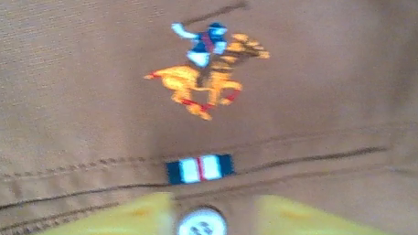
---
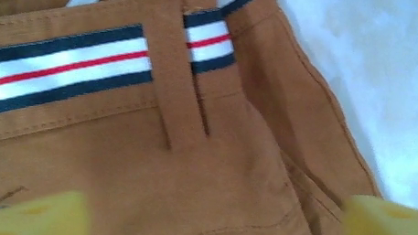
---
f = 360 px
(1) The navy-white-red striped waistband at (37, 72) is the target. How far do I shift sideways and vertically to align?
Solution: 6.7 cm left and 1.5 cm up to line up with the navy-white-red striped waistband at (37, 72).
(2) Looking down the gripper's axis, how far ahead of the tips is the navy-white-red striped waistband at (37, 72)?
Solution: I'd say 5.2 cm.
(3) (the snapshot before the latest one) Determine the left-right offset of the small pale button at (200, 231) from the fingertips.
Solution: Approximately 0.5 cm left.
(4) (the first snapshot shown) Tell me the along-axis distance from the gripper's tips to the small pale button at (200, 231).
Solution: 1.6 cm forward.
